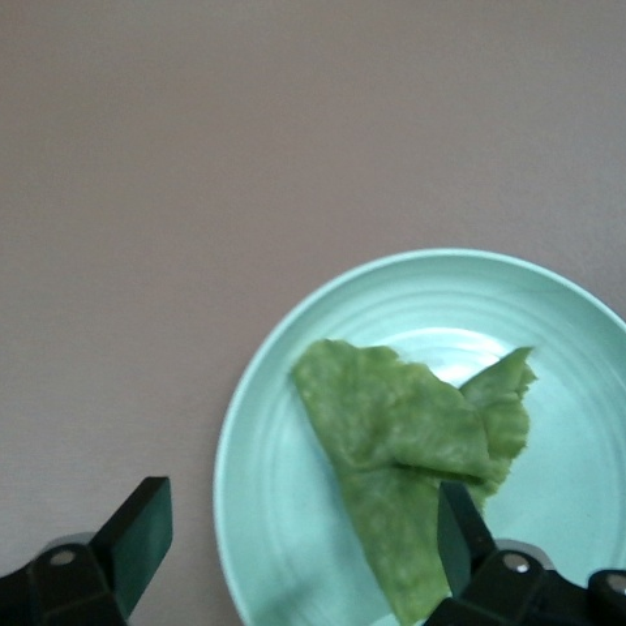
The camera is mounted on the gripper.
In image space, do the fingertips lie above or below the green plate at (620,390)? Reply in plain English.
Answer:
In the picture, the fingertips are below the green plate at (620,390).
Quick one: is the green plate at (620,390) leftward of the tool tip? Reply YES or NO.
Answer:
NO.
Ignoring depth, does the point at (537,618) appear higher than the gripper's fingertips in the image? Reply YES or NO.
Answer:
NO.
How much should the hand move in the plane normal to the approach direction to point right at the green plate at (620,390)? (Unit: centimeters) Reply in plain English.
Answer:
Aligning the claw with the green plate at (620,390) in the gripper's frame takes 13.6 cm to the right and 2.5 cm up.
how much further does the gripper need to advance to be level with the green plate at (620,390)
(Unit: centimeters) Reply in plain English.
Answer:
Ignoring sideways offset, the green plate at (620,390) is ahead of the fingertips along the gripper's axis by 6.1 cm.
